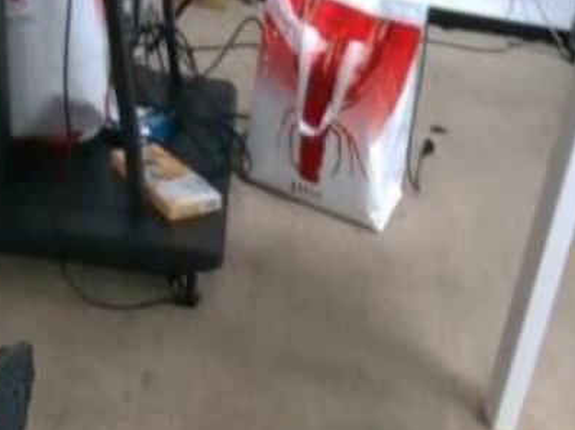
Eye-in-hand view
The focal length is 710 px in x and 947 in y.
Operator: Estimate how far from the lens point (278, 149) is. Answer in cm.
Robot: around 132.7 centimeters
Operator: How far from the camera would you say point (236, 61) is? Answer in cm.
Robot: around 205.1 centimeters
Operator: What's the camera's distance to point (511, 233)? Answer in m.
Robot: around 1.413 meters
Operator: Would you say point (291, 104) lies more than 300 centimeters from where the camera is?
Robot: no
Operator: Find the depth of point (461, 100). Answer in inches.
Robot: around 82.8 inches
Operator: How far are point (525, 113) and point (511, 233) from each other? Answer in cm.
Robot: around 77.8 centimeters
